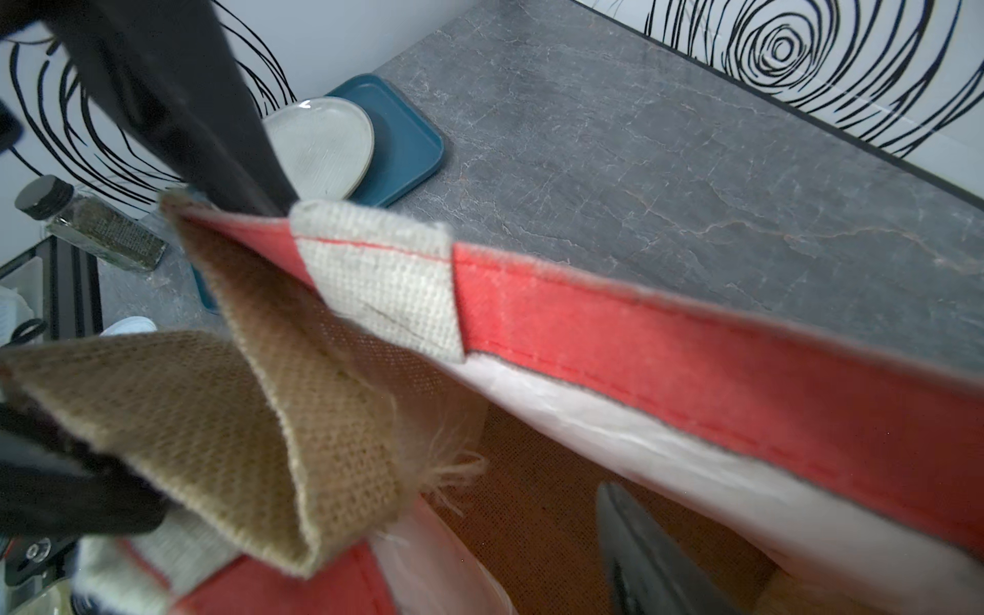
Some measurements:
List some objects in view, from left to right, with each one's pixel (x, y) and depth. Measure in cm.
1. white plate: [324, 146], 42.4 cm
2. blue tray: [408, 149], 41.0 cm

